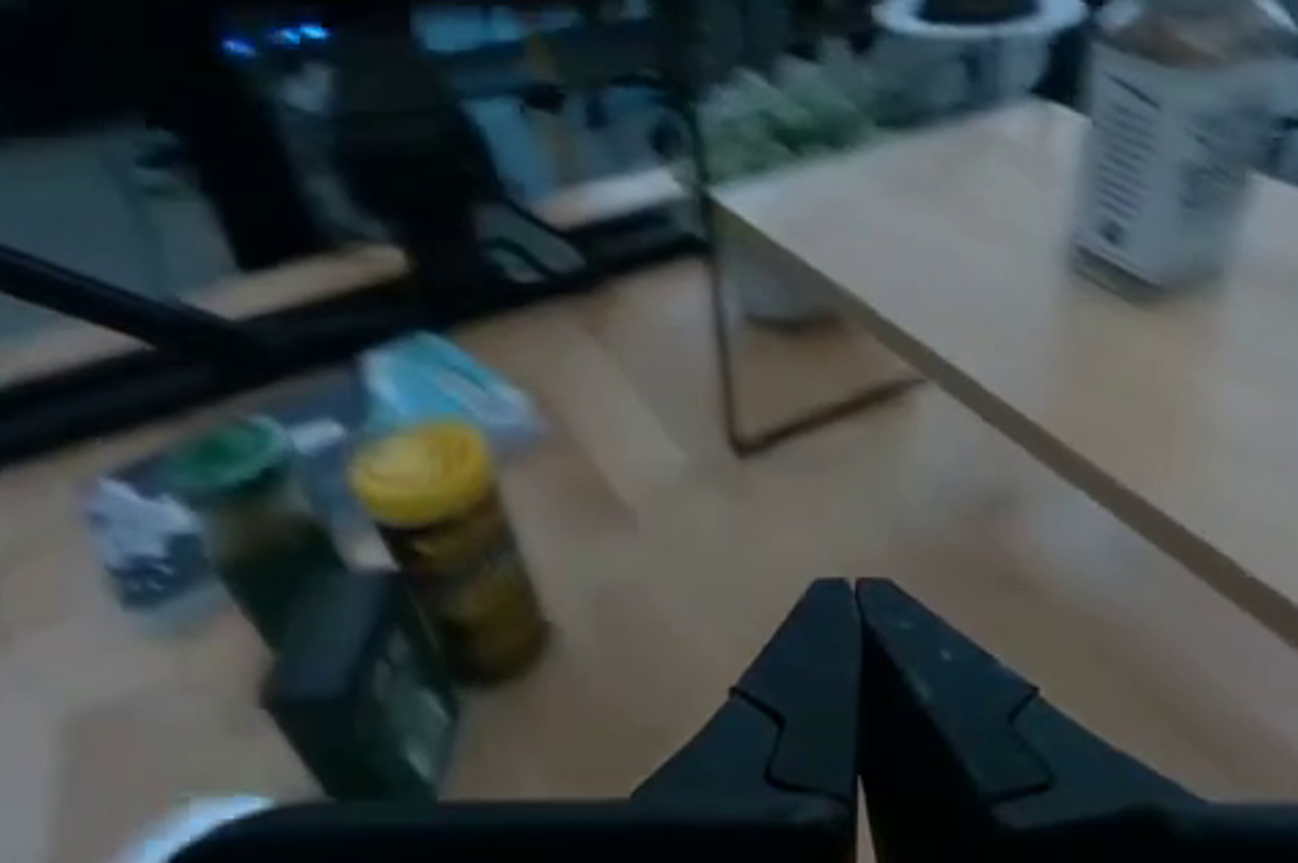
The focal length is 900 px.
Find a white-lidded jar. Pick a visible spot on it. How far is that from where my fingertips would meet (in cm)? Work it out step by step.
Where the fingertips would meet: pixel (857, 612), depth ≈ 10.9 cm
White-lidded jar: pixel (1192, 34), depth ≈ 23.1 cm
Forward = object depth − fingertip depth = 23.1 − 10.9 = 12.2 cm
Right of the fingertips ≈ 9.9 cm
Down from the fingertips ≈ -12.9 cm
Total distance = √(forward² + right² + down²) = √(12.2² + 9.9² + (-12.9)²) = 20.3 cm
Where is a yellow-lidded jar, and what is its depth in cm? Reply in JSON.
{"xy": [422, 471], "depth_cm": 31.9}
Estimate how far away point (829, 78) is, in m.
0.537
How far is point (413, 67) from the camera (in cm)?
54.5
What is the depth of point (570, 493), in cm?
47.2
